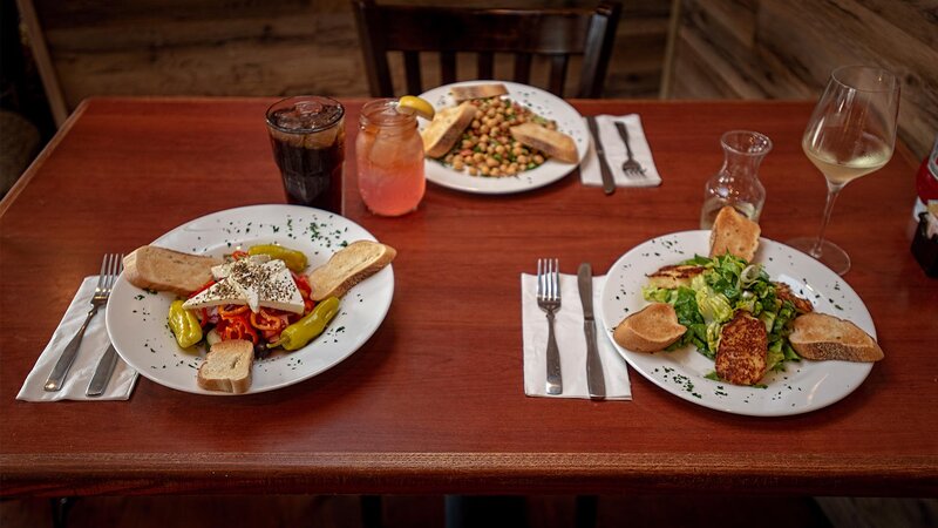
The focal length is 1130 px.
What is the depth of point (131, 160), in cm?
148.3
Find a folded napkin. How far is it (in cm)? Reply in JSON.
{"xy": [82, 357], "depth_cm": 114.4}
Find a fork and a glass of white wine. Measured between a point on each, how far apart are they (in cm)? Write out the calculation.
Fork: at (96, 303), depth ≈ 120.6 cm
Glass of white wine: at (849, 141), depth ≈ 124.2 cm
Gap across the image ≈ 83.7 cm
Depth gap = 124.2 - 120.6 = 3.6 cm
Distance = √(gap across the image² + depth gap²) = √(83.7² + 3.6²) = 83.8 cm
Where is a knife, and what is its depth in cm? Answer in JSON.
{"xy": [590, 333], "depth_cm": 118.5}
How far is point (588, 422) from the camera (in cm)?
109.0
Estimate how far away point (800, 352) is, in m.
1.14
